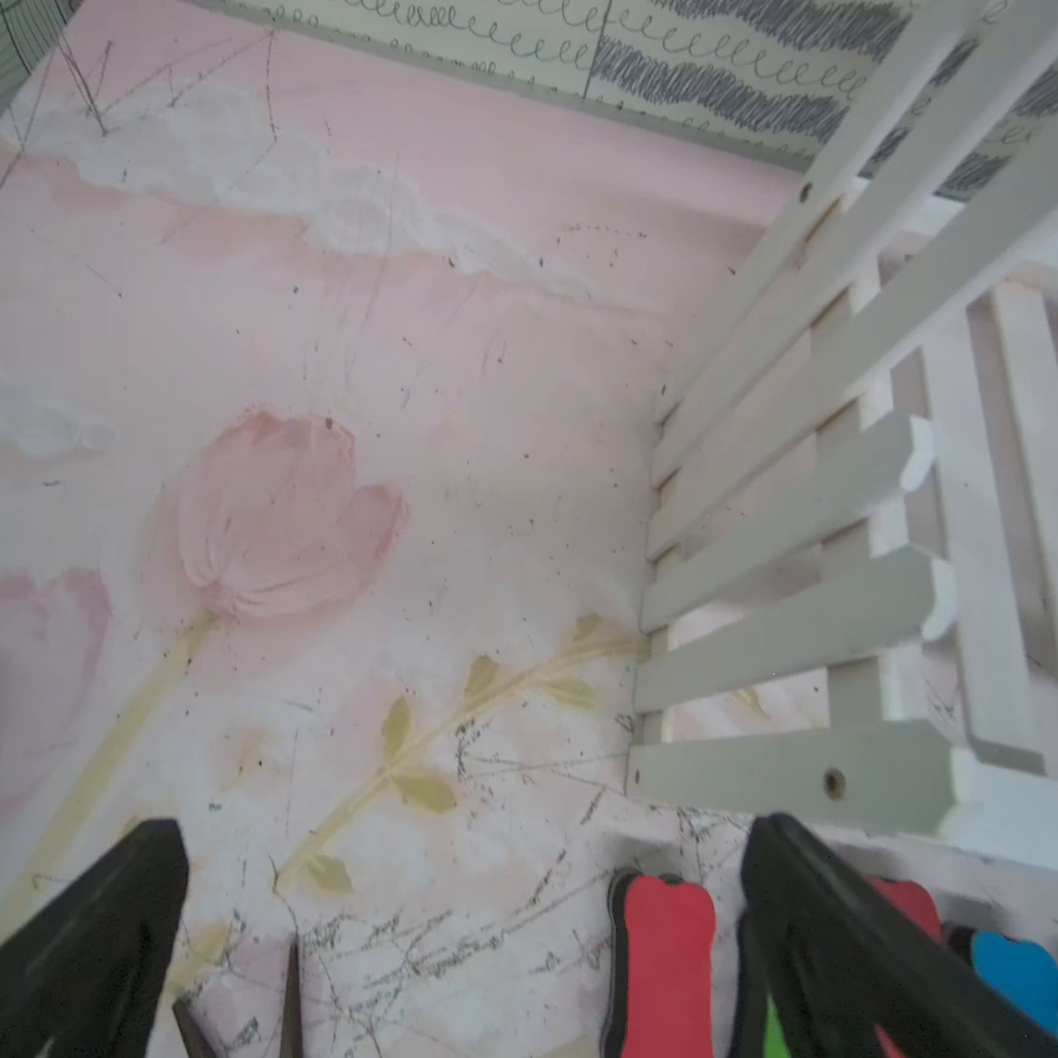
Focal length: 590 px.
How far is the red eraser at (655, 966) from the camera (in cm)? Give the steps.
Physical span: about 3.8 cm
Opposite edges: (612, 965), (712, 968)
Span in pixels = sqrt((712 - 612)^2 + (968 - 965)^2) = 100 px
Distance = focal length * physical span / span in pixels = 590 * 3.8 / 100 = 22.4 cm
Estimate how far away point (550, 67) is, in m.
0.445
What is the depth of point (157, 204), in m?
0.359
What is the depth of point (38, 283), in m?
0.331
